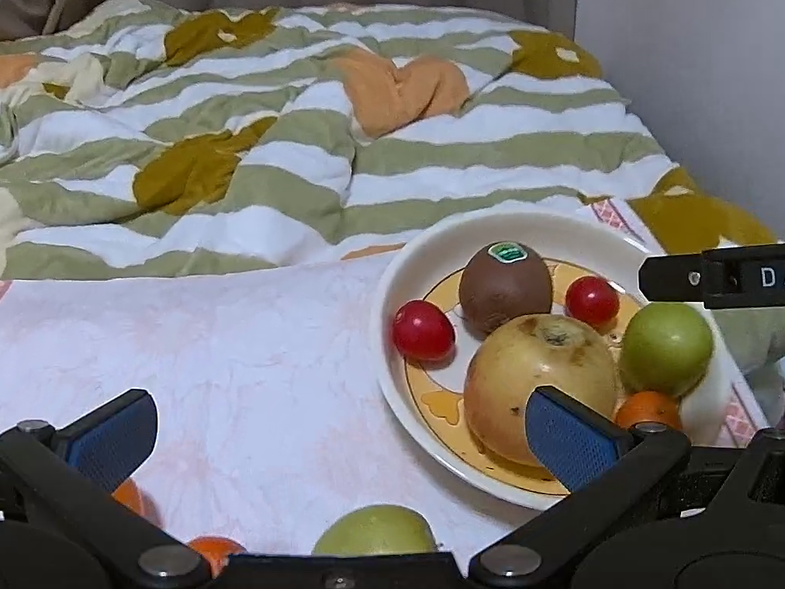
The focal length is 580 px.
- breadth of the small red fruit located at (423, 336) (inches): 1.3
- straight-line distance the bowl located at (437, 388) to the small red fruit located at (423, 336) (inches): 1.1
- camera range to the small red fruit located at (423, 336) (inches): 11.5
